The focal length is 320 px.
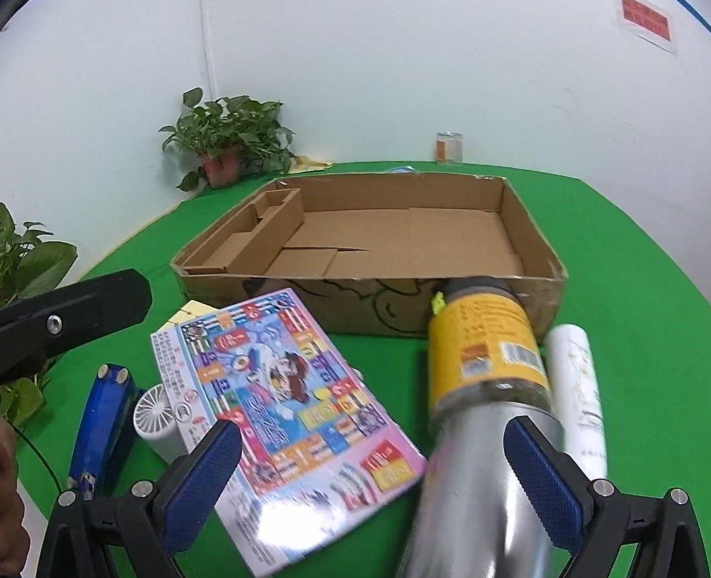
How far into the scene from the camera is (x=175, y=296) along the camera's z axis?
457 millimetres

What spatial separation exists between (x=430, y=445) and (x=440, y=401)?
0.06 meters

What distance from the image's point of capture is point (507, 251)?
43.1 centimetres

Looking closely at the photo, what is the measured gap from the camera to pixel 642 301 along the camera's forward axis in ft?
1.07

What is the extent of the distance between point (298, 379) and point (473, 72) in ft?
3.38

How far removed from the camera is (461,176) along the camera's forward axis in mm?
516

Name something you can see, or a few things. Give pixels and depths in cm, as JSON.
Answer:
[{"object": "steel bottle", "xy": [479, 516], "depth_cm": 11.6}]

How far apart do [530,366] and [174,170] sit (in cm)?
119.4

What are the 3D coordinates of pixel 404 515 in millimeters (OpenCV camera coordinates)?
(33, 157, 180)

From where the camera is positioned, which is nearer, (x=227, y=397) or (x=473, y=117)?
(x=227, y=397)

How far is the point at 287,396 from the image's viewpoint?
0.700 ft

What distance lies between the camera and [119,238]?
2.595 ft

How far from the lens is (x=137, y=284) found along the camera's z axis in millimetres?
115

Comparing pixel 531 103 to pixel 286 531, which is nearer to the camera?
pixel 286 531

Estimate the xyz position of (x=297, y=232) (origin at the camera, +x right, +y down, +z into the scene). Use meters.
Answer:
(-0.103, -0.102, 0.559)

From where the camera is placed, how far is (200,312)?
1.026ft

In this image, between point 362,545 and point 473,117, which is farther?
point 473,117

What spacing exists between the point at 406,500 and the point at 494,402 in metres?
0.10
